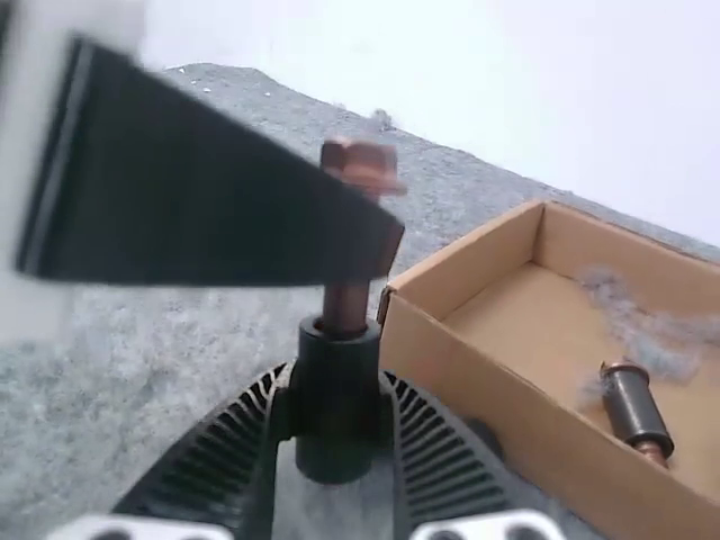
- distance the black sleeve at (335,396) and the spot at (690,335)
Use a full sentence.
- The black sleeve at (335,396) and the spot at (690,335) sit about 22.3 cm from each other.
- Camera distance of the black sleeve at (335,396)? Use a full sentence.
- The depth of the black sleeve at (335,396) is 11.1 cm.
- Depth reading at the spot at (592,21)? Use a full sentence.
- The range from the camera to the spot at (592,21) is 34.4 cm.
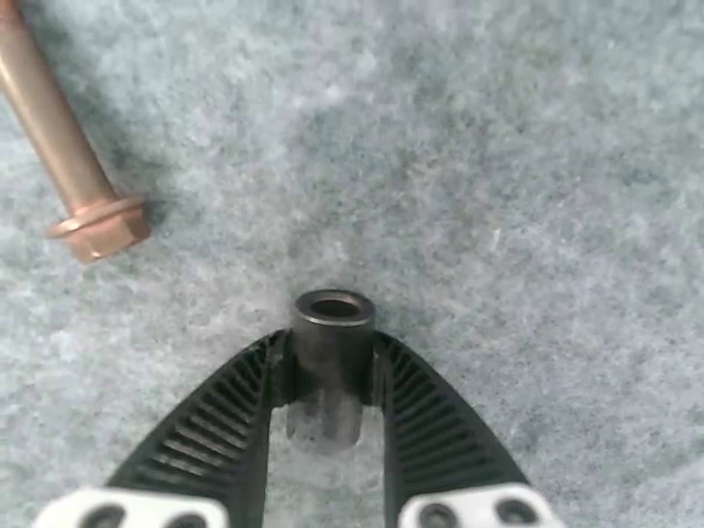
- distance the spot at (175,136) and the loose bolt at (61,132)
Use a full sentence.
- The spot at (175,136) and the loose bolt at (61,132) sit about 2.1 cm from each other.
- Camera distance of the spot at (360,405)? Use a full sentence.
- The depth of the spot at (360,405) is 11.3 cm.
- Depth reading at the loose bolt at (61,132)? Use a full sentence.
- The range from the camera to the loose bolt at (61,132) is 9.6 cm.
